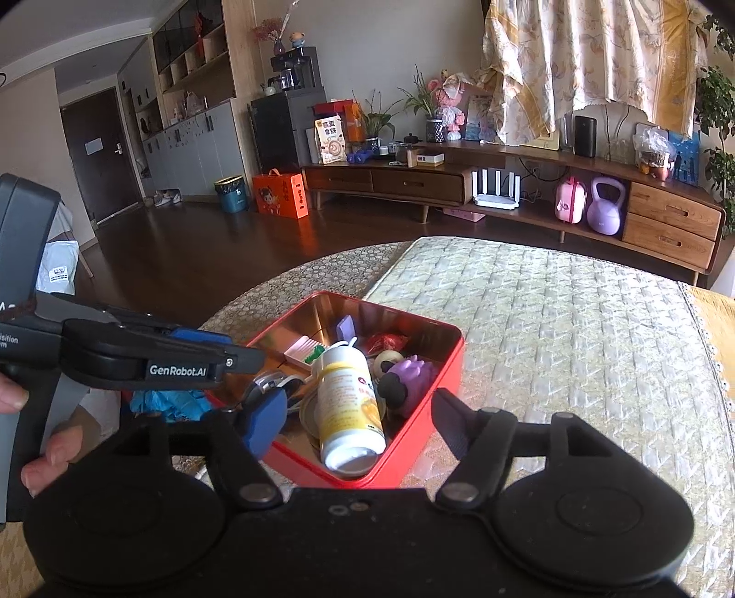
Seen from the camera, point (429, 449) lies at a depth of 0.28 metres.
Relative to the camera, point (222, 300) sits at a depth of 1.58 metres.
The distance from the camera to point (240, 121) exceeds that to point (275, 576) by 2.35 metres.
The camera sees point (204, 50) at a depth of 2.14 metres.
